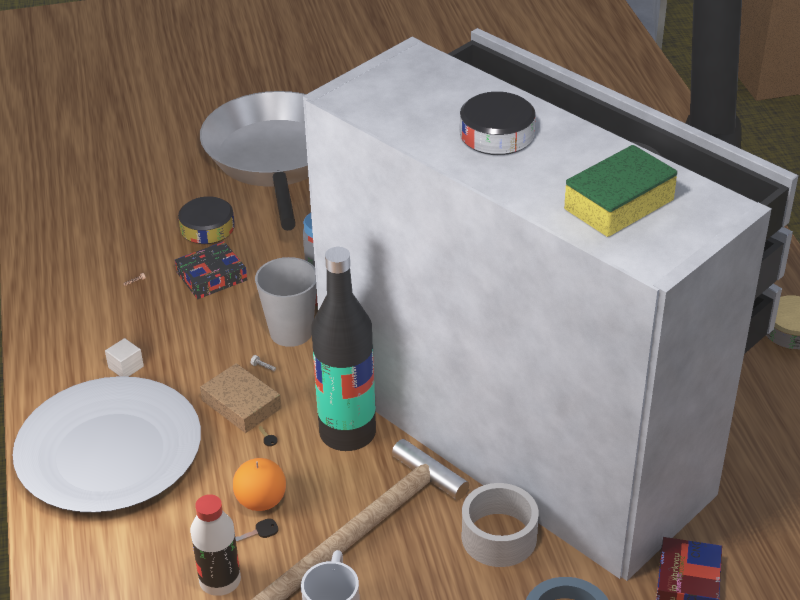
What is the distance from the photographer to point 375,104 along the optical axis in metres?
1.70

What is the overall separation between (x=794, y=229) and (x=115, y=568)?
6.488 ft

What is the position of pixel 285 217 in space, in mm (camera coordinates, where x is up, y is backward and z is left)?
(123, -2157, 171)

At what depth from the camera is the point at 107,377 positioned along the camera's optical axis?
77.64 inches

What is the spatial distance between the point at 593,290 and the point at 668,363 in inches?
4.42

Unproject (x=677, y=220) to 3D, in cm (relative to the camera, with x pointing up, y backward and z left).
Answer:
(8.4, -151.9, -29.2)

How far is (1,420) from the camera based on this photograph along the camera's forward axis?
2.81 meters

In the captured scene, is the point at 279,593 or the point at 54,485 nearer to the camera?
the point at 279,593

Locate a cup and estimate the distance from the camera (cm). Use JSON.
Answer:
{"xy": [288, 299], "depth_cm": 197.6}

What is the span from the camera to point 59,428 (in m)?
1.92

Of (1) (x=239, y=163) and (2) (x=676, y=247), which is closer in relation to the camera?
(2) (x=676, y=247)

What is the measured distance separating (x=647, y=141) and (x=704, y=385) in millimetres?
305

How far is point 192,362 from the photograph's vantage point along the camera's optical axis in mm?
2028

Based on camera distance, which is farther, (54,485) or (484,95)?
(54,485)

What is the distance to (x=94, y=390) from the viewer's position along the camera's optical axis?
6.435 feet

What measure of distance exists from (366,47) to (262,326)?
2.579 feet

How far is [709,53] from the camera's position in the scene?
208.4 cm

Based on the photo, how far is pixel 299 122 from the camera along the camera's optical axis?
8.127ft
